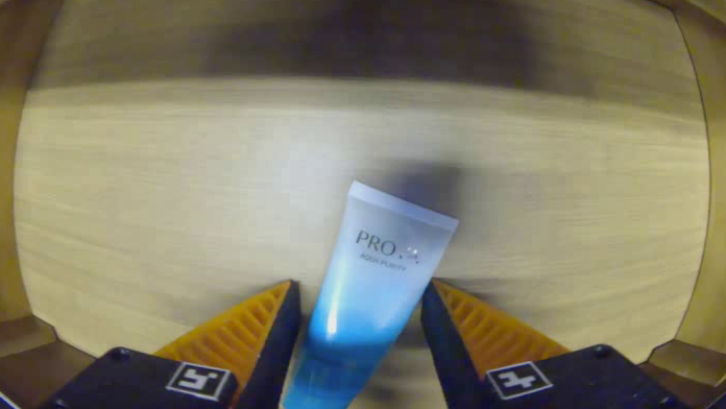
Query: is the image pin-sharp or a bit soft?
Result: a bit soft
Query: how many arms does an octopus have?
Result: An octopus has eight arms.
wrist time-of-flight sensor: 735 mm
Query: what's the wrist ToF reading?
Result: 735 mm
Query: Give me the range from the camera to pixel (168, 259).
Result: 0.146 metres
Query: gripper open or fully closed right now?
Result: open, fingers apart
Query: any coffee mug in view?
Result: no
